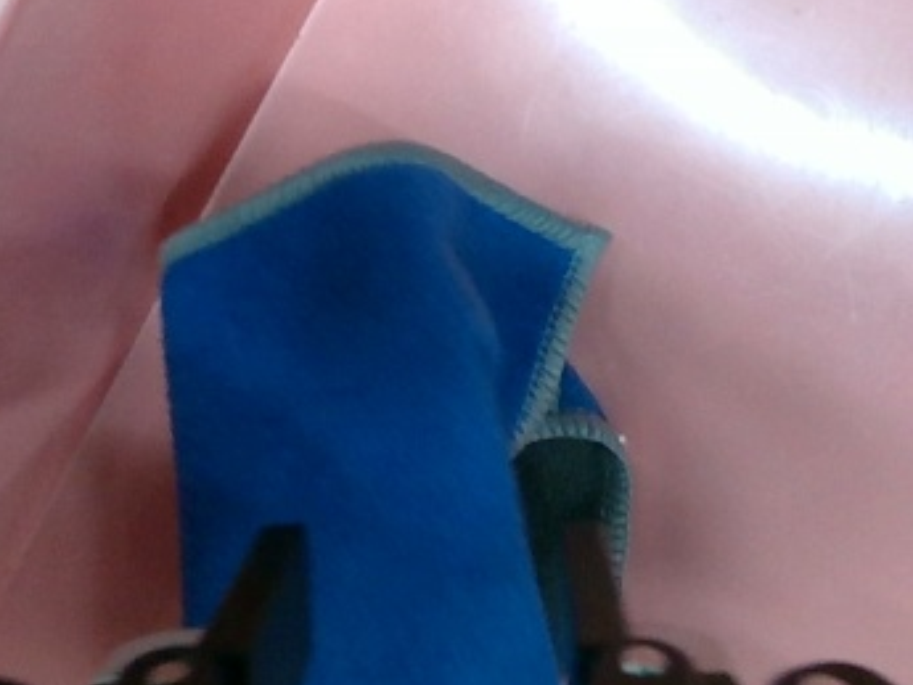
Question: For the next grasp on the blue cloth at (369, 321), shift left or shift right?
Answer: left

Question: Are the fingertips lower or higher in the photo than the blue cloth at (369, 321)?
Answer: lower

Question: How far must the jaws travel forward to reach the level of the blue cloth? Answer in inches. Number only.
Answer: 1.5

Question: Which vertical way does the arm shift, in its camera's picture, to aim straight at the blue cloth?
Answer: up

